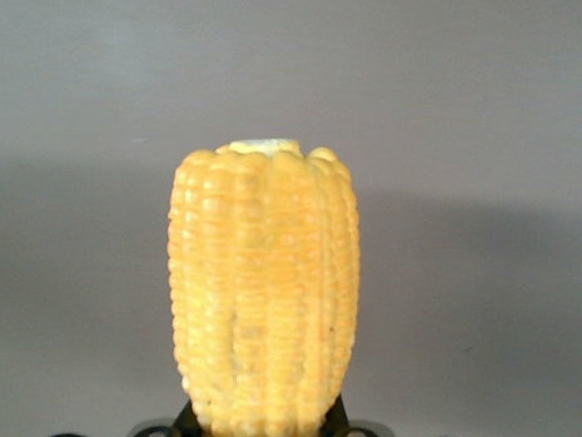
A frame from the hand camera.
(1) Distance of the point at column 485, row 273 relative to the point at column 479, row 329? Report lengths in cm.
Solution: 4.2cm
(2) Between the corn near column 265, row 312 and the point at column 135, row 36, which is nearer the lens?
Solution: the corn near column 265, row 312
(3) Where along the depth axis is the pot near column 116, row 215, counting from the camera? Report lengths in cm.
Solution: no pot in view
